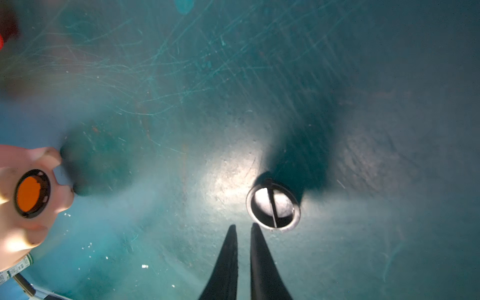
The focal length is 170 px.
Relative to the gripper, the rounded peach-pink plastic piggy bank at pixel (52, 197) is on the left.
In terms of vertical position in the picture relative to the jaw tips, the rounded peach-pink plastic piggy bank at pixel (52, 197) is further up.
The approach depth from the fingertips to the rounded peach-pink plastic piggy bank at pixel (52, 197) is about 0.077 metres.
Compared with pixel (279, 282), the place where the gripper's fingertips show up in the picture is higher.
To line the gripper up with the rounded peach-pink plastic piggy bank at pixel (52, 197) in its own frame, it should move 0.207 metres left and 0.045 metres down.
